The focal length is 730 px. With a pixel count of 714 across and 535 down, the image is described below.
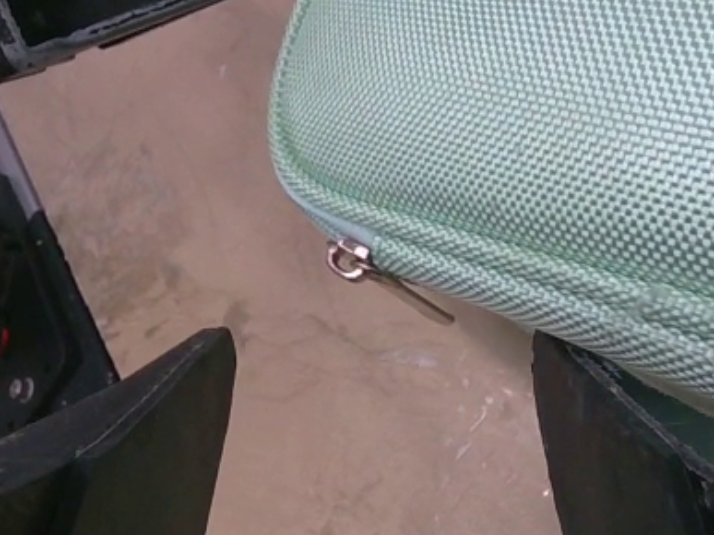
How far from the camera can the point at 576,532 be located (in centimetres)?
11.5

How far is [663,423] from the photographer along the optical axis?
0.299 ft

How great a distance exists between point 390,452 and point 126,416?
151 millimetres

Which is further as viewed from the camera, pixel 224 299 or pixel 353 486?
pixel 224 299

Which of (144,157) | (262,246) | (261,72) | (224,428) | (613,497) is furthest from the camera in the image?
(144,157)

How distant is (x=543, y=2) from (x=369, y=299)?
5.92 inches

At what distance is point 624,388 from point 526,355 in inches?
4.33

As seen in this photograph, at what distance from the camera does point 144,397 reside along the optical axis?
0.340 feet

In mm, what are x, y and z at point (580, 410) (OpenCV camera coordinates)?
(35, 22, 112)

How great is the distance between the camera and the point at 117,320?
365 millimetres

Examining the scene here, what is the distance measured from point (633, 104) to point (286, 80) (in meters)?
0.087

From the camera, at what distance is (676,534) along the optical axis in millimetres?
75

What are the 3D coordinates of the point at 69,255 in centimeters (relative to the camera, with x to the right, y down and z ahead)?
(-16.2, -0.7, 41.4)

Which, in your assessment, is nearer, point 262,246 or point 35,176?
point 262,246

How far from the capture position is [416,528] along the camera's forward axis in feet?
0.732

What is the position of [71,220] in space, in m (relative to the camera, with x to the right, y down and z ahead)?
(-0.165, -0.027, 0.423)

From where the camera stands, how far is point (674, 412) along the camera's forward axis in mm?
95

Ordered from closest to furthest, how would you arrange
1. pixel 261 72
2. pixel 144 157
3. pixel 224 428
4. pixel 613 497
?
pixel 613 497
pixel 224 428
pixel 261 72
pixel 144 157

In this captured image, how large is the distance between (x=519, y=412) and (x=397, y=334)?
0.174ft

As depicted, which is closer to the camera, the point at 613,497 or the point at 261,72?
the point at 613,497

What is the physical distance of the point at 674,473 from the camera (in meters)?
0.076

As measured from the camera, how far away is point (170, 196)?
361 mm

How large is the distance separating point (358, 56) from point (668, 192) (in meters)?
0.074
